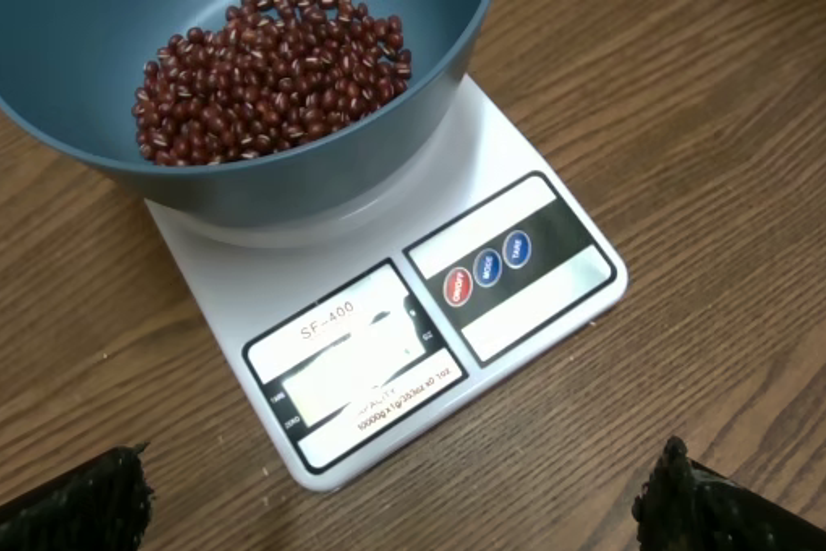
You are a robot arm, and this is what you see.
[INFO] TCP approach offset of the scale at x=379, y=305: 11.1 centimetres
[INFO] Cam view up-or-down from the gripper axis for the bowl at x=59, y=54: up
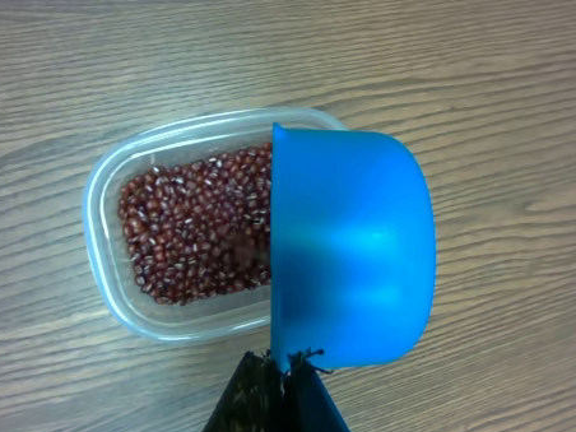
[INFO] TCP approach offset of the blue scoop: 1.0 centimetres
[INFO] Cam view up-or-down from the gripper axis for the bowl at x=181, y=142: up
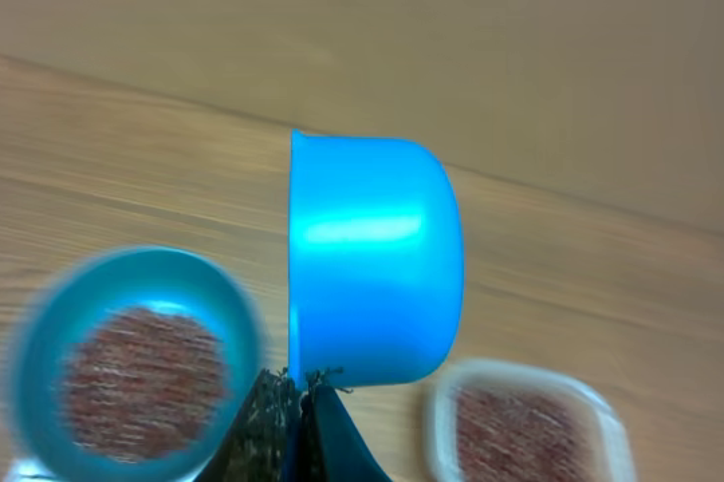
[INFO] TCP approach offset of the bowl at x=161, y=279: 24.2 centimetres
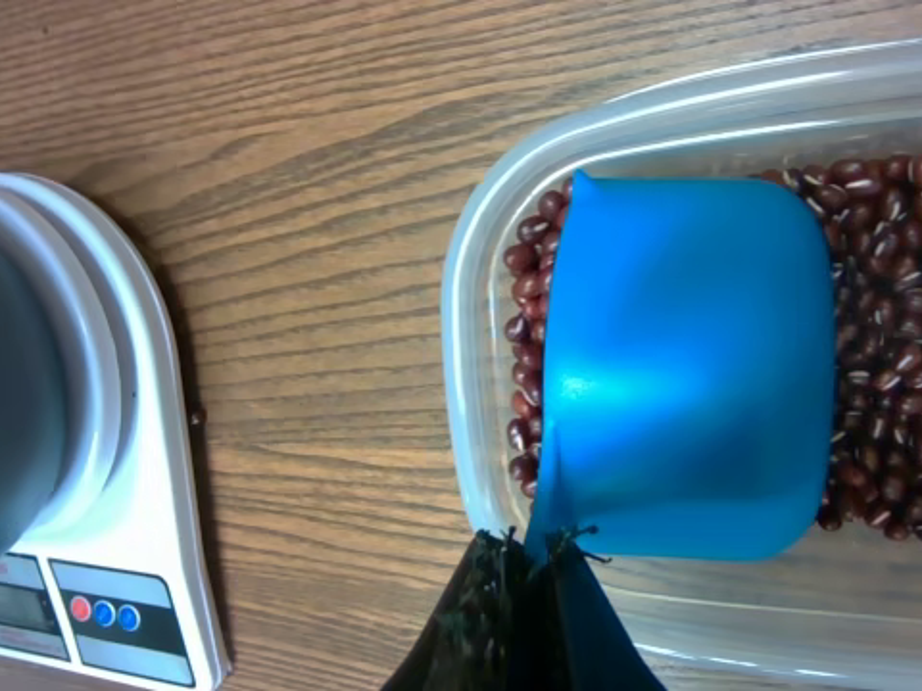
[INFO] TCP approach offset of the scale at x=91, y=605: 12.2 centimetres
